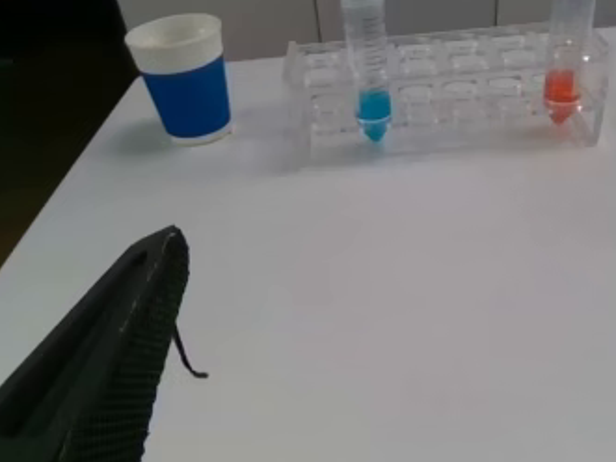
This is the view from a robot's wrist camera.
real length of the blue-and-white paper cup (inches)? 4.2 inches.
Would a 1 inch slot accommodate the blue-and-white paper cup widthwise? Nope.
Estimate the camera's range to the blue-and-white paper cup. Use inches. 20.0 inches.
